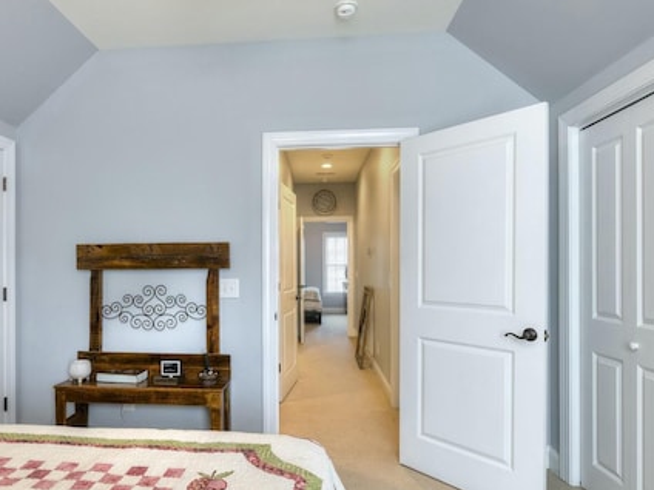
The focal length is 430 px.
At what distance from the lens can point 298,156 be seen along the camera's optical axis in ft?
18.4

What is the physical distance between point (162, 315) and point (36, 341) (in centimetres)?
92

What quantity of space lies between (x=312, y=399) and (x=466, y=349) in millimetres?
1955

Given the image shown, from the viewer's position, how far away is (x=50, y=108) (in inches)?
106

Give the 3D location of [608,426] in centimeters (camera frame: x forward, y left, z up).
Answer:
(232, -138, -91)

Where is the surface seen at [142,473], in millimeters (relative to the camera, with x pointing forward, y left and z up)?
(1072, 496, -615)

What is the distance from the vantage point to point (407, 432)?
264cm

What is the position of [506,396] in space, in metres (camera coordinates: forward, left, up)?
(2.28, -0.89, -0.77)

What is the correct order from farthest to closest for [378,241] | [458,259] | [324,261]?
[324,261], [378,241], [458,259]

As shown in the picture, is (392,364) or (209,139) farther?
(392,364)

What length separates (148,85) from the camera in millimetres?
2703

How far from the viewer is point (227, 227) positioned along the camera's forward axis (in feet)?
8.83

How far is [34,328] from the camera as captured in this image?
2.63 m

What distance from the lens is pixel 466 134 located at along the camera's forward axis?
2.42 meters

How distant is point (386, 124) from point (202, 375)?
192 cm

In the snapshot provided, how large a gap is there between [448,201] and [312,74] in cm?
116

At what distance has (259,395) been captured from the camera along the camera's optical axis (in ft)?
8.72

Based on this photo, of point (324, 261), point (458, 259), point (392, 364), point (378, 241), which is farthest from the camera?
point (324, 261)

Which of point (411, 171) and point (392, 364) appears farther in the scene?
point (392, 364)

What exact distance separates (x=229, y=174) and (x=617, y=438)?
2.50 m

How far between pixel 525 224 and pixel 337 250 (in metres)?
8.96

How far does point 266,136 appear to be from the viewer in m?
2.71

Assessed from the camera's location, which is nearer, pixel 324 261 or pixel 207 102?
pixel 207 102
